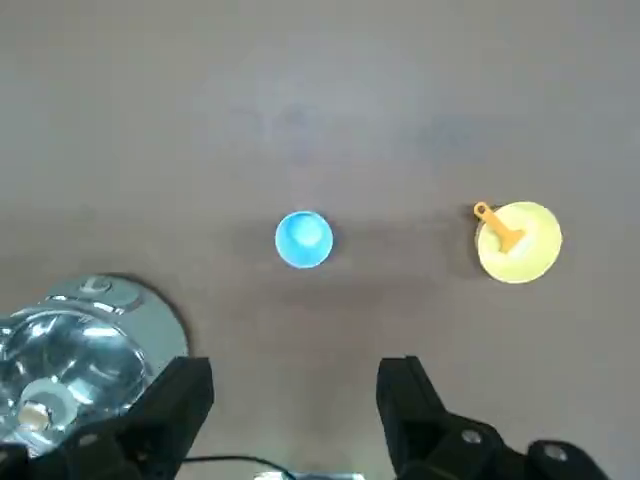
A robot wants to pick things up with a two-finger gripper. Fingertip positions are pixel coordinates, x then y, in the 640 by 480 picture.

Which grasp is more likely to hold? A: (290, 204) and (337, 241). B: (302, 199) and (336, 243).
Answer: A

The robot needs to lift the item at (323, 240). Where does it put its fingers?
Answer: [[272, 233], [328, 259]]

